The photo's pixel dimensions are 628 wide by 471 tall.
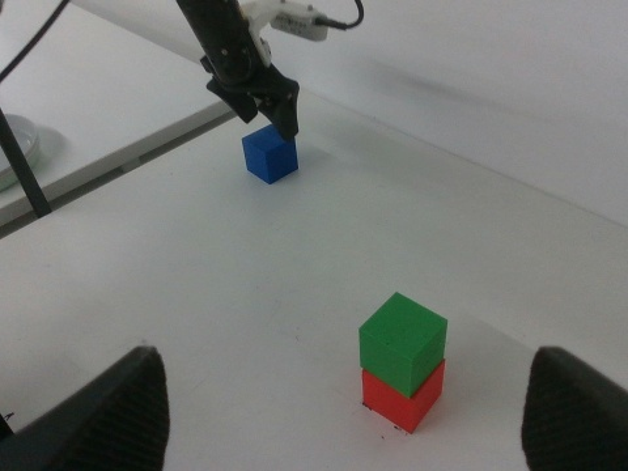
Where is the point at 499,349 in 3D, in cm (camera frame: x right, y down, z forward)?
(17.9, 11.0, 57.4)

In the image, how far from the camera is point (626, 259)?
2.174 ft

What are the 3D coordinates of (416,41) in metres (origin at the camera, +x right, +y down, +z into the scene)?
(0.129, -0.244, 0.746)

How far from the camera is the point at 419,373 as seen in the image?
0.461 m

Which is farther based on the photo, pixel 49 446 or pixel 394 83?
pixel 394 83

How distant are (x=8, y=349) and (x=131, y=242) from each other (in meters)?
0.179

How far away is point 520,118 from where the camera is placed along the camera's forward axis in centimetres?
69.6

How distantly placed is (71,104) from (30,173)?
0.969 feet

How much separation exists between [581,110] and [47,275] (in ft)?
2.007

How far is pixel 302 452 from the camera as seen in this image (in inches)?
19.56

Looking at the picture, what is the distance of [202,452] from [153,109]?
0.605 m

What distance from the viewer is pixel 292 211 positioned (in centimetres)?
74.3

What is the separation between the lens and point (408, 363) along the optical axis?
0.442 metres

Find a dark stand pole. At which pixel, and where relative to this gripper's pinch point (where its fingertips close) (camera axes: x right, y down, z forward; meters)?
(7, 131), offset (-0.345, -0.148, 0.535)

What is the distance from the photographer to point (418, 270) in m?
0.659

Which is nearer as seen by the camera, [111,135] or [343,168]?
[343,168]

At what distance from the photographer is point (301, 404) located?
530 mm

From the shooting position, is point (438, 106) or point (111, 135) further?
point (111, 135)
